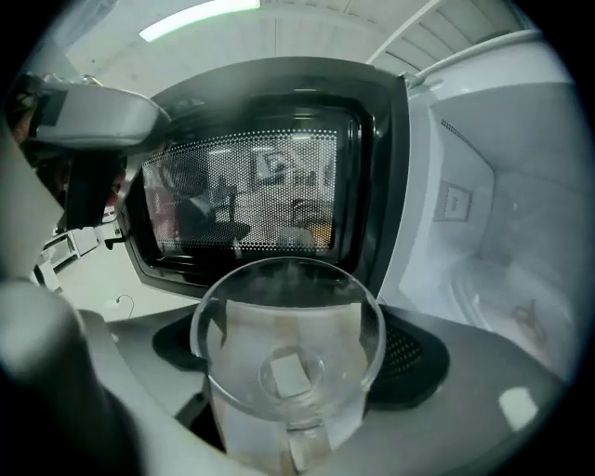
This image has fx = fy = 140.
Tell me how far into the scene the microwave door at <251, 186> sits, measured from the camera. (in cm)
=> 11.8cm
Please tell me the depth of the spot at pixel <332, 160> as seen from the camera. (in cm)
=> 10.7cm
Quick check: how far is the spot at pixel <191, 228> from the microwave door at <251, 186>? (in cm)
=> 8.3cm
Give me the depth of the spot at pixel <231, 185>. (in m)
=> 0.118m
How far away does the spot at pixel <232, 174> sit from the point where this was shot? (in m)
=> 0.113m
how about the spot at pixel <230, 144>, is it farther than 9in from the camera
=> no
